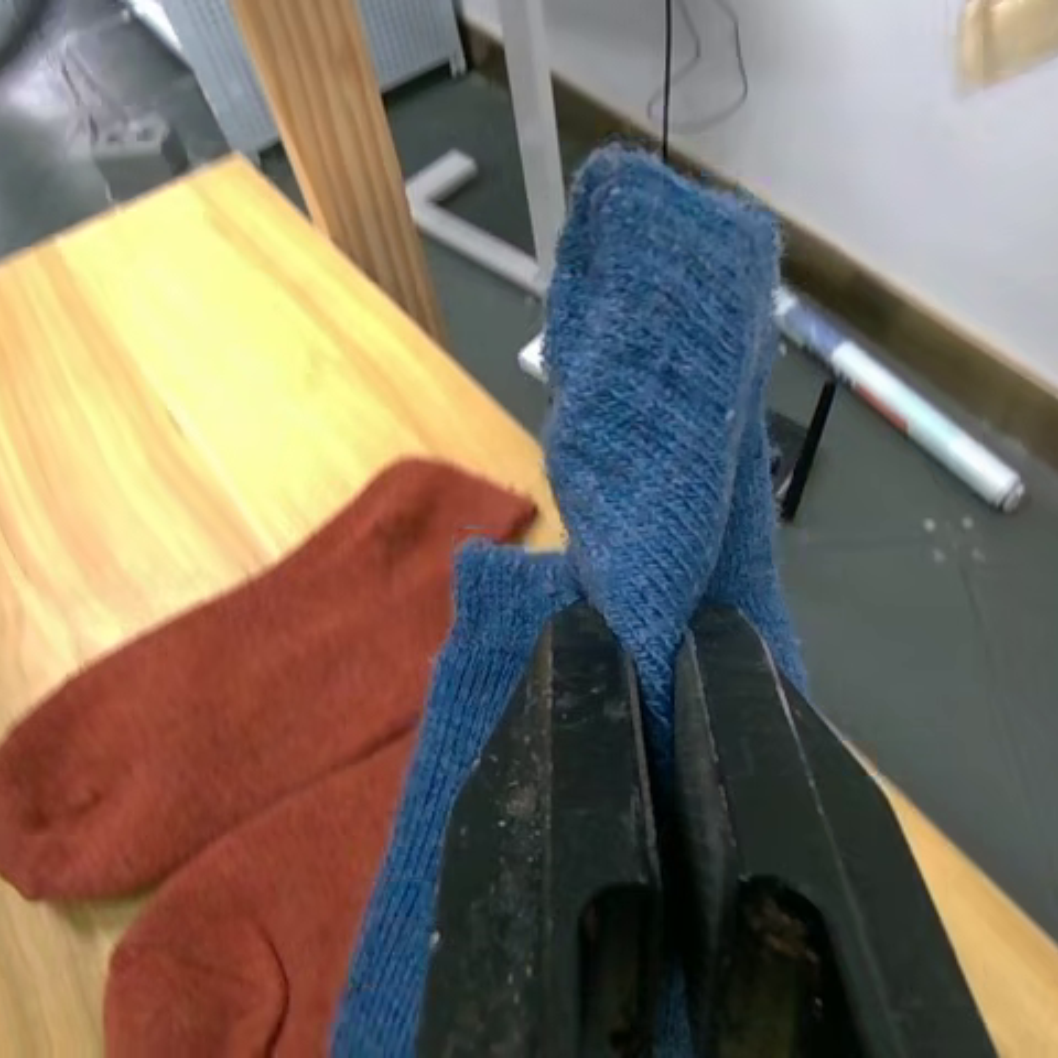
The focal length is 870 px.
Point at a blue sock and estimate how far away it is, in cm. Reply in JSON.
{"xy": [664, 263], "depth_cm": 9.6}
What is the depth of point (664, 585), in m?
0.08
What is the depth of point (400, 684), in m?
0.27
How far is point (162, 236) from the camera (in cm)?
42.0
